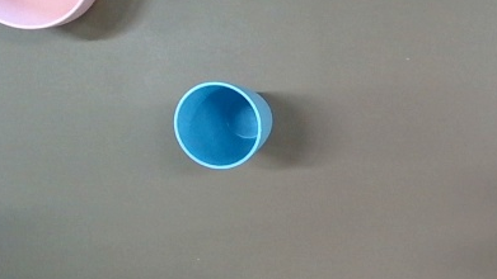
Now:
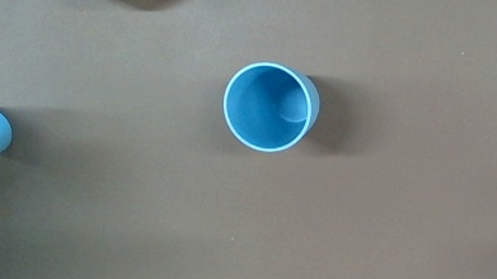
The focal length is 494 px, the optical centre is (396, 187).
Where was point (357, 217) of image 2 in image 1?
[320, 226]
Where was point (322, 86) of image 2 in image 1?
[273, 102]
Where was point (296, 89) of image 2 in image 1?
[247, 106]
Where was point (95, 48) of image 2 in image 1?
[43, 81]
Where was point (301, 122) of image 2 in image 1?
[254, 138]
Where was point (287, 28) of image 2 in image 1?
[235, 47]
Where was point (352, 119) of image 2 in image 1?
[306, 131]
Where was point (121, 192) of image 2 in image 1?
[81, 222]
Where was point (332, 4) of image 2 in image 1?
[276, 21]
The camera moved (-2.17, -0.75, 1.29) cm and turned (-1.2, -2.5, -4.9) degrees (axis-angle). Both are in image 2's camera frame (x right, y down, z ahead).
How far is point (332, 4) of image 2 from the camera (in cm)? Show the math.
Same point in image 1: (276, 21)
Lens distortion: small
With the camera's turn undone = (276, 21) rotated by (1.2, 2.5, 4.9) degrees = (313, 2)
Shift in x = 313 − 332 = -19 px
Pixels from centre = 313 − 396 = -83 px
Depth = (focal length × move right − pixels from centre × move ahead) ÷ shift = (494 × (-2.17) − (-83) × 1.29) ÷ (-19) = (-1071.98 − (-107.07)) ÷ (-19) = -964.91 ÷ (-19) = 50.8 cm
